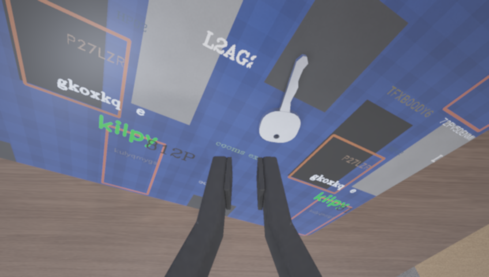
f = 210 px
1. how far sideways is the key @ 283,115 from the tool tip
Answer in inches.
0.9in to the right
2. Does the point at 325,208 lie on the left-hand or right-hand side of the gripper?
Right
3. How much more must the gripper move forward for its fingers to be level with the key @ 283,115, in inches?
1.4in
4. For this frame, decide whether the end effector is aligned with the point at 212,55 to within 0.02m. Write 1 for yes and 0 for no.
0
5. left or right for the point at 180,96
Left
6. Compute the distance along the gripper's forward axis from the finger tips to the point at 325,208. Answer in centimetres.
4.1cm
